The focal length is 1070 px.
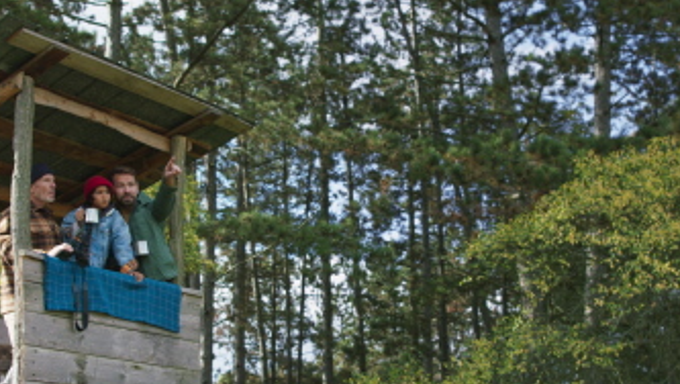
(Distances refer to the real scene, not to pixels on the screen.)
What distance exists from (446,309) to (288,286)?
5180 mm

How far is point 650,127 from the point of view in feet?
50.2

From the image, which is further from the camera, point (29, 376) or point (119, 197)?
point (119, 197)

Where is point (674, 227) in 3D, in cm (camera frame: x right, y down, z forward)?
(425, 45, 1356)

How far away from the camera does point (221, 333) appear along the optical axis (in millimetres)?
27010

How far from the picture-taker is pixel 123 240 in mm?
6908

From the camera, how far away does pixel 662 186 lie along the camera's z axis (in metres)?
14.0

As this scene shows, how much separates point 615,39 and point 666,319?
561 centimetres

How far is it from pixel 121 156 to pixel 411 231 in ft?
53.1

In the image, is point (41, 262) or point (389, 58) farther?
point (389, 58)

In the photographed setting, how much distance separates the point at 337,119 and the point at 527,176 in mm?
8000

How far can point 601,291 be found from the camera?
1435 cm

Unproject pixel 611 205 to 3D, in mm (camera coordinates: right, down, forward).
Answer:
(3580, 176, 14114)

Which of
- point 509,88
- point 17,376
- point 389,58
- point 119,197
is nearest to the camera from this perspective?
point 17,376

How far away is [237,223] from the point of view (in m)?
15.0

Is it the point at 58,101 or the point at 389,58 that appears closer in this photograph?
the point at 58,101

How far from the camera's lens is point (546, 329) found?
47.7 ft

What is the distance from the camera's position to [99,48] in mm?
16506

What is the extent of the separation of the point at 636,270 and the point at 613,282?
57 cm

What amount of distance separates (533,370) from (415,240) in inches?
428

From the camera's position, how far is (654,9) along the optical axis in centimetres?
1591

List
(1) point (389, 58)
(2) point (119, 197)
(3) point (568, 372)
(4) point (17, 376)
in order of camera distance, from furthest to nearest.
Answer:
(1) point (389, 58) > (3) point (568, 372) > (2) point (119, 197) > (4) point (17, 376)

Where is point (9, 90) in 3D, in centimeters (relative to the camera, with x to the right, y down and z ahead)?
(-210, -64, 689)
